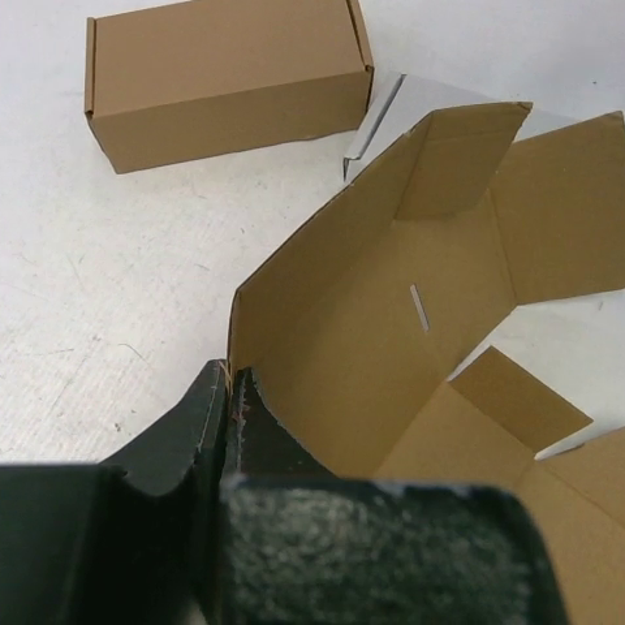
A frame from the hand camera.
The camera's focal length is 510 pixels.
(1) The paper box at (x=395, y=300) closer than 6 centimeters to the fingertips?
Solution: no
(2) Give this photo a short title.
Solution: Gripper holding a cardboard flap
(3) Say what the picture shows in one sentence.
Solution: A dark gripper pinches the edge of an open brown cardboard box on a scuffed white surface, with a closed brown box lying nearby.
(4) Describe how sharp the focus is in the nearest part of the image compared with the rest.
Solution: Blurry up close, sharper farther away
